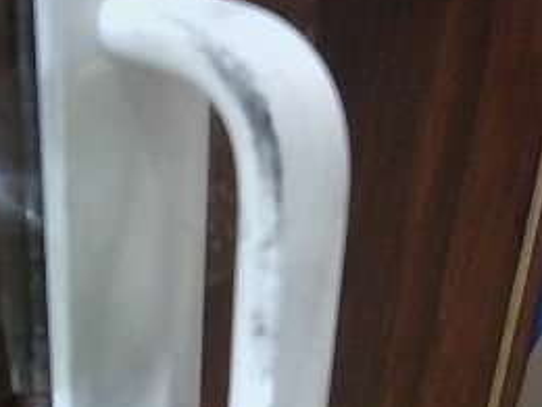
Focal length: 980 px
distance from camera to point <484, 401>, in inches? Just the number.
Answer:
10.8
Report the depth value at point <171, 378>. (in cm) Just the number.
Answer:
15.6
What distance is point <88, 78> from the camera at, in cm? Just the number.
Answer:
12.5
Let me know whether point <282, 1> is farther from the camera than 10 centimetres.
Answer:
Yep
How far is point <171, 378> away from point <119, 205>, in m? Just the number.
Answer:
0.035
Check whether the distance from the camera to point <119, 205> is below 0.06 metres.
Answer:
Nope
